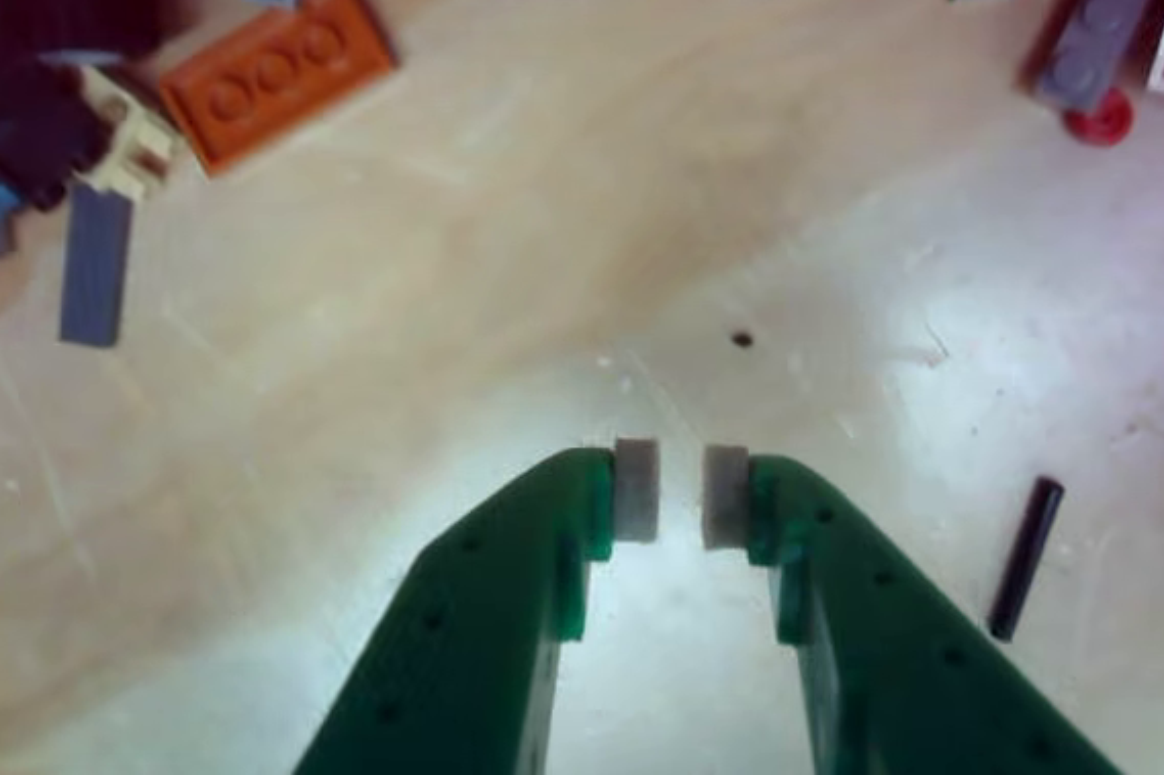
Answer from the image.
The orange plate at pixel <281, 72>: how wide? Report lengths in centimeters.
2.9 centimeters

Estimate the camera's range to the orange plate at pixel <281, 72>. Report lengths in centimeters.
18.6 centimeters

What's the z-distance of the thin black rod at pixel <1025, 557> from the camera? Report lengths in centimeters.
18.2 centimeters

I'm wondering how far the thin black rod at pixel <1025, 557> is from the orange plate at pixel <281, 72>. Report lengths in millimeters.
229 millimeters

